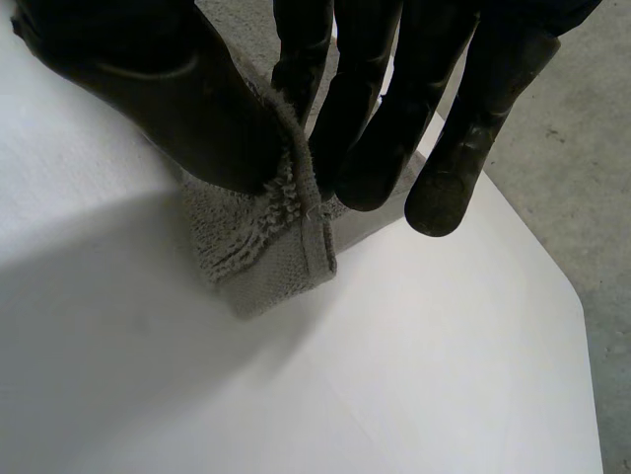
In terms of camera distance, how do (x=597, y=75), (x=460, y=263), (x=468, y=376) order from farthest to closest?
(x=597, y=75) > (x=460, y=263) > (x=468, y=376)

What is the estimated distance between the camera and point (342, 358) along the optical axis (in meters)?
0.202

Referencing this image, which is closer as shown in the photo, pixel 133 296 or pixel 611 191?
pixel 133 296

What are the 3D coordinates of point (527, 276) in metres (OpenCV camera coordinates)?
(0.266, 0.053, 0.476)

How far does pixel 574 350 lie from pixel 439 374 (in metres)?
0.306

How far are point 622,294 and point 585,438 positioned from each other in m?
0.331

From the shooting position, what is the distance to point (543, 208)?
598 millimetres

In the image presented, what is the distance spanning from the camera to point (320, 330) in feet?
0.663

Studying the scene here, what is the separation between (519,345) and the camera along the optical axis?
0.353 meters

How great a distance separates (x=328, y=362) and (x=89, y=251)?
0.119m

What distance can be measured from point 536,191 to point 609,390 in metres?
0.358

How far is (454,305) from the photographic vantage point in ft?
1.010

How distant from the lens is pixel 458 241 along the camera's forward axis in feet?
1.264

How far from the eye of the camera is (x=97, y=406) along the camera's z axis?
12.3 cm

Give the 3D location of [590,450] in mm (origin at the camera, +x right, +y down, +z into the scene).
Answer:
(252, 196, 349)

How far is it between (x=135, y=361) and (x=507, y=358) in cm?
30.0

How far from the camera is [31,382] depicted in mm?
116

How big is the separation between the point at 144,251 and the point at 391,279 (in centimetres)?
16.8

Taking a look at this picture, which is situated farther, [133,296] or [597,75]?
[597,75]

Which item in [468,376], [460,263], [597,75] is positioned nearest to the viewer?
[468,376]

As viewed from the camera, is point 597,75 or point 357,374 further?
point 597,75

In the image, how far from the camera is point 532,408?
0.312m

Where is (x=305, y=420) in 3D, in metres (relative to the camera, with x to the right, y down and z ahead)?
(-0.003, 0.081, 0.169)
